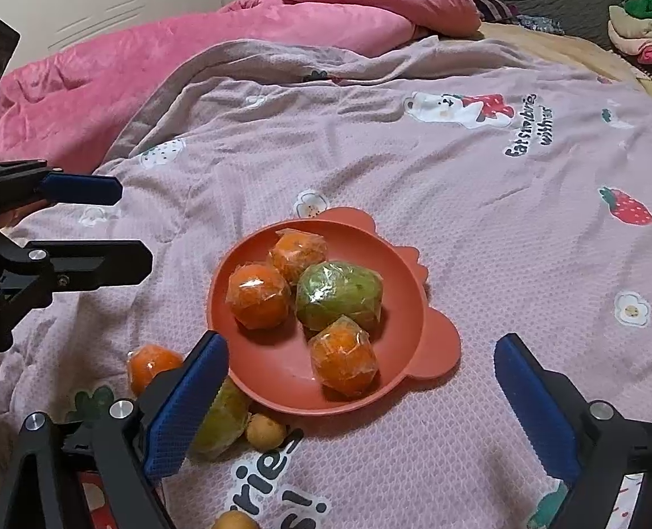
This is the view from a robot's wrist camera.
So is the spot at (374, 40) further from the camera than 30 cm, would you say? yes
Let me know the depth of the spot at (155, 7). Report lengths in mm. The depth is 1729 mm.
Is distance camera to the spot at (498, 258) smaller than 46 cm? yes
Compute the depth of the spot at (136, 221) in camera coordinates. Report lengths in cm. The camera is 31 cm from the spot at (136, 221).
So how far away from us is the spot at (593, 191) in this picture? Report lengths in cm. Looks like 27 cm.
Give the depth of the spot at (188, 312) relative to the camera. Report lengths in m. The depth is 0.23 m.
